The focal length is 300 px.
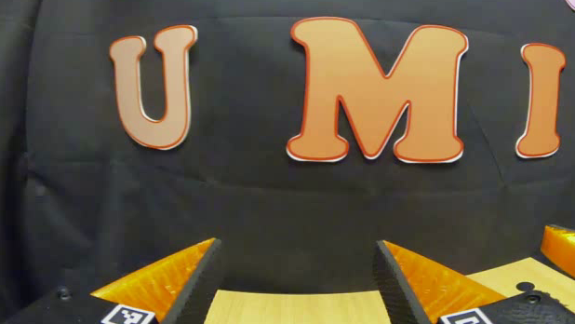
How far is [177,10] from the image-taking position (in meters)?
0.490

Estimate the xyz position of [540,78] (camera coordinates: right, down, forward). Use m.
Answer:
(0.509, -0.167, 0.416)

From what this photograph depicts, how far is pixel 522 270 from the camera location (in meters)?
0.539

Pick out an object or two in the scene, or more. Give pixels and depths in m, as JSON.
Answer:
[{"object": "black cloth wall", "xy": [313, 197], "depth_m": 0.553}]

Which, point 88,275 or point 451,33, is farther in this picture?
point 88,275

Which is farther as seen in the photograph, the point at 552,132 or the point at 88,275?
the point at 88,275

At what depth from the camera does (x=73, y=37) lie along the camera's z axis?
0.537 m

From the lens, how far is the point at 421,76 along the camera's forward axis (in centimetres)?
45.9

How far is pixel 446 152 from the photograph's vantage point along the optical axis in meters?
0.488

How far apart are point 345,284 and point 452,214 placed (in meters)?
0.282

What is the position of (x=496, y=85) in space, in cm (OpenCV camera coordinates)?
(39.7, -15.1, 44.5)

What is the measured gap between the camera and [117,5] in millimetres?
504

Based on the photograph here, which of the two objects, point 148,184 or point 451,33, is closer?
point 451,33

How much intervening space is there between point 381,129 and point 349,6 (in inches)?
10.01

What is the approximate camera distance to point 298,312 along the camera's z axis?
0.540 metres

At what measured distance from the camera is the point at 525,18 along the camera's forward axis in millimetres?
386

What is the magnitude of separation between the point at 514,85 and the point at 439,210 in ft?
1.056

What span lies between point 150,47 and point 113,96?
0.515 ft
